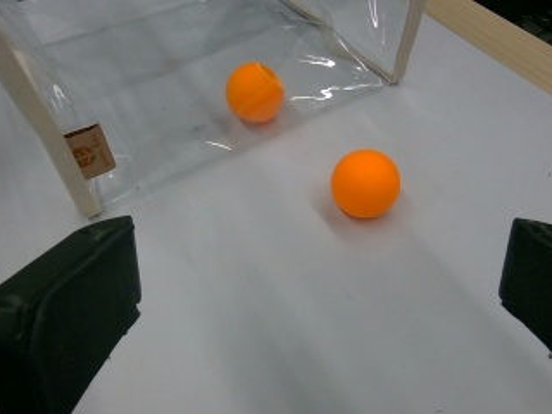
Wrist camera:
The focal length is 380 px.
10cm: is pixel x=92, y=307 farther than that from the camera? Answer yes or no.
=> no
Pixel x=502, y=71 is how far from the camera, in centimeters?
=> 30.5cm
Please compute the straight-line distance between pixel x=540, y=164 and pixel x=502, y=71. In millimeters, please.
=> 101mm
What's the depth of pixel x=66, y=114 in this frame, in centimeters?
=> 27.7cm
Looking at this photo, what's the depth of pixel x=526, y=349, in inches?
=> 7.3in
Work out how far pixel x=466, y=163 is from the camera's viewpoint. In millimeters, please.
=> 251mm
